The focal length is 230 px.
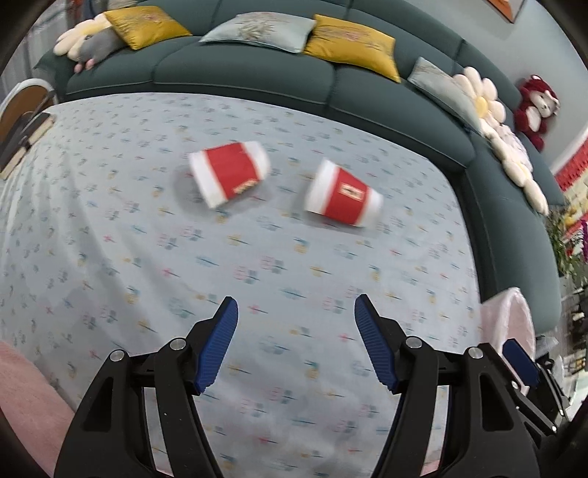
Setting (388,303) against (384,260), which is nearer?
(388,303)

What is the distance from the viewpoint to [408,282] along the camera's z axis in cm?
26.6

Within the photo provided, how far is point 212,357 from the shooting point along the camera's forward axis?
77 millimetres

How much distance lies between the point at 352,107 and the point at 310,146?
0.491 metres

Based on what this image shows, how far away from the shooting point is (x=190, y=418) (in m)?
0.043

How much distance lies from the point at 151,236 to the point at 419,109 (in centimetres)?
95.5

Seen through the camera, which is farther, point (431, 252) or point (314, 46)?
point (314, 46)

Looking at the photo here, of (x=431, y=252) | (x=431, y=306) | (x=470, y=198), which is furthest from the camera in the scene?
(x=470, y=198)

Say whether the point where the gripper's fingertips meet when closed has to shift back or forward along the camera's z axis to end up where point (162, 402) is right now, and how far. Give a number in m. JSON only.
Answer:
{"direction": "back", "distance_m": 0.085}

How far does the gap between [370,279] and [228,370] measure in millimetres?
185

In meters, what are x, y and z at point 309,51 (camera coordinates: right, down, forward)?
(0.061, -0.767, 0.687)

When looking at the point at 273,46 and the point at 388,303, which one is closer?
the point at 388,303

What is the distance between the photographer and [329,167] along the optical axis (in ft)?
0.867

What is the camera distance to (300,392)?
182 millimetres

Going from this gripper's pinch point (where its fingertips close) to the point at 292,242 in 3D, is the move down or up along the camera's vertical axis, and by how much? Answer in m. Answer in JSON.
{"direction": "up", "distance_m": 0.032}

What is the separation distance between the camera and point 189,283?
20.8 cm

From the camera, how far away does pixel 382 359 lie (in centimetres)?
7.5

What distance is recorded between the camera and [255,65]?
2.004ft

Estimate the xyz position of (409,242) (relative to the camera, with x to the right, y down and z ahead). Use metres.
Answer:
(0.165, 0.005, 0.297)

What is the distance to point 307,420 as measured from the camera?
0.168 meters

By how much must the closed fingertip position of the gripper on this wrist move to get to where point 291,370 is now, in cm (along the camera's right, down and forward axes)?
(-0.3, 9.1, 6.1)

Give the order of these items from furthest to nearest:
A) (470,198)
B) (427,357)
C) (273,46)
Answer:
1. (470,198)
2. (273,46)
3. (427,357)

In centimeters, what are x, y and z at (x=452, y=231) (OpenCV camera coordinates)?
(28.2, -1.4, 33.4)

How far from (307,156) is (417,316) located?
277 mm

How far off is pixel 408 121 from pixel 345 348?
2.699ft

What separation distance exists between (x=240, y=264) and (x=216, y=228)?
0.051 m

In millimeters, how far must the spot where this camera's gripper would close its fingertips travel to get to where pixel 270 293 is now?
99
